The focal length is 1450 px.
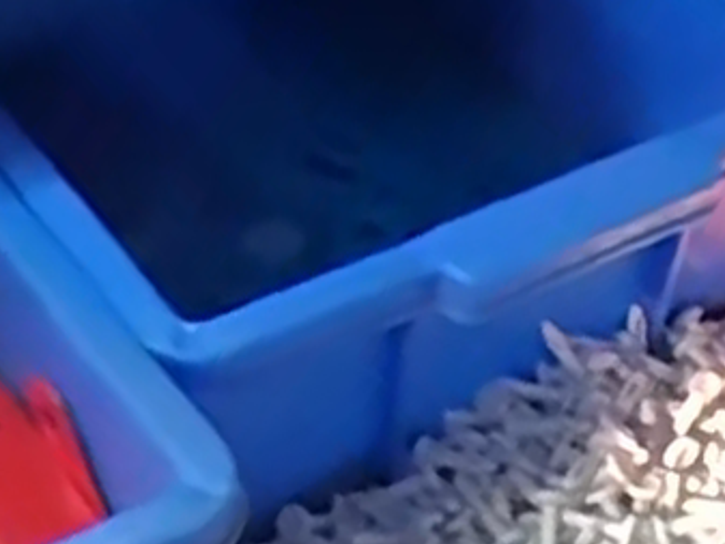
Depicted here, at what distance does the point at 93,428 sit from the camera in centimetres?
33.4

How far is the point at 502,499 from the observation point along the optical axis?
0.400 m

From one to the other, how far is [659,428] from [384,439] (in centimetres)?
8.0

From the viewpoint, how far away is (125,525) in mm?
285

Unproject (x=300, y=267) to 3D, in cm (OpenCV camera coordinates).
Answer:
(-2.1, -0.1, 49.6)

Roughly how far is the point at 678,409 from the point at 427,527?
92 millimetres

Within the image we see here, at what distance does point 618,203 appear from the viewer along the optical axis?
399 millimetres

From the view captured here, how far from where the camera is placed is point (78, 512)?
34.5cm

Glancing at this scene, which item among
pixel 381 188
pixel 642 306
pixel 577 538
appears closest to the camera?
pixel 577 538

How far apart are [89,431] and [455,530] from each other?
111 mm

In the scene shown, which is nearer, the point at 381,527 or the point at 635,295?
the point at 381,527

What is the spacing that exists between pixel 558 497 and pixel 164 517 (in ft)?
0.476

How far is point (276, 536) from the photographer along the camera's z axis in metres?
0.390

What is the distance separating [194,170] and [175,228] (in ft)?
0.069

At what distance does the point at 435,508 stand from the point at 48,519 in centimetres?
10.8

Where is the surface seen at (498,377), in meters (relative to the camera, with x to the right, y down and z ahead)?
(0.039, 0.031, 0.419)

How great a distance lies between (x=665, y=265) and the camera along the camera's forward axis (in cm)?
43.2

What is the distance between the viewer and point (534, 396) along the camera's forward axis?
1.388 ft

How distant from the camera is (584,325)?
449 millimetres

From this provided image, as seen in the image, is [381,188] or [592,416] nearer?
[592,416]

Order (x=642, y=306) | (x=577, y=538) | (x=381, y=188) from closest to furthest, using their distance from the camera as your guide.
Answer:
(x=577, y=538)
(x=642, y=306)
(x=381, y=188)

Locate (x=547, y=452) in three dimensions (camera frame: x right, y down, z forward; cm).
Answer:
(5.3, 5.2, 41.3)
